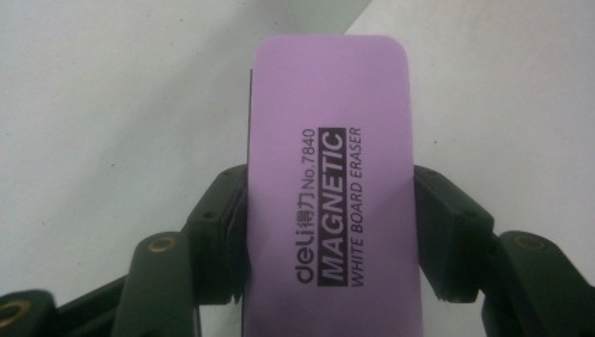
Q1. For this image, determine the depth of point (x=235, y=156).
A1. About 14.4 cm.

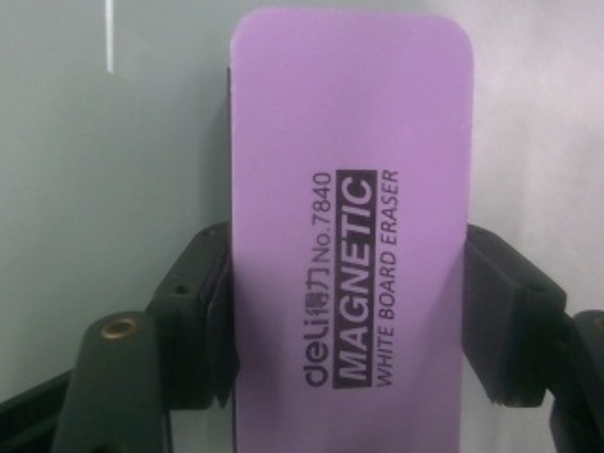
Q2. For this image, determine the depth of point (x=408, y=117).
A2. About 8.5 cm.

